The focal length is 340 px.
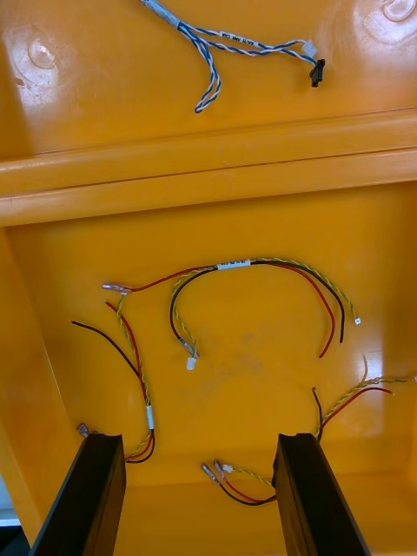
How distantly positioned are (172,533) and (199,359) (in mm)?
155

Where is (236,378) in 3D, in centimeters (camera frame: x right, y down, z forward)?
(2.9, 8.3, 28.2)

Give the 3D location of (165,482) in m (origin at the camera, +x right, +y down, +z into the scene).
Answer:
(-0.034, 0.196, 0.325)

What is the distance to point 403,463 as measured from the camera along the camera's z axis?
0.31 metres

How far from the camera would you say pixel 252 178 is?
6.52 inches

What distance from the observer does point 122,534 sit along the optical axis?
0.29 meters

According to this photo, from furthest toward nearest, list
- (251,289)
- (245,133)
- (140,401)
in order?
(140,401), (251,289), (245,133)

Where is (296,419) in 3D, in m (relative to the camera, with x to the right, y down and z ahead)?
(0.083, 0.123, 0.296)

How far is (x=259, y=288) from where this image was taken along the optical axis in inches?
10.01

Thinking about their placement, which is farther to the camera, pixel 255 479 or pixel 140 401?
pixel 255 479

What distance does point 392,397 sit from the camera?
0.29 m

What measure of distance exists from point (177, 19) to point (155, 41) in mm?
18

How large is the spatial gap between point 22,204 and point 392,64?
0.23 m

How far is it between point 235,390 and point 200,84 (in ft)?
0.75

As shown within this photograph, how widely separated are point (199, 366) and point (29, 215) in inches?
6.72

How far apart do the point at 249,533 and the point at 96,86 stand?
0.36 meters

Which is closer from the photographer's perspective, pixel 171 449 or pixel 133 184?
pixel 133 184

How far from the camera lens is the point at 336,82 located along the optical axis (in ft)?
0.68

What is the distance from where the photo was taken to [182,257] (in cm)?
24.6

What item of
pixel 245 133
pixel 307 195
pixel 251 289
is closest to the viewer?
pixel 245 133

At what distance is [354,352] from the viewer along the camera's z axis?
0.27 metres

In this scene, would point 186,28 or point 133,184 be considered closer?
point 133,184

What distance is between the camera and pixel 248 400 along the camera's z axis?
29.0 centimetres
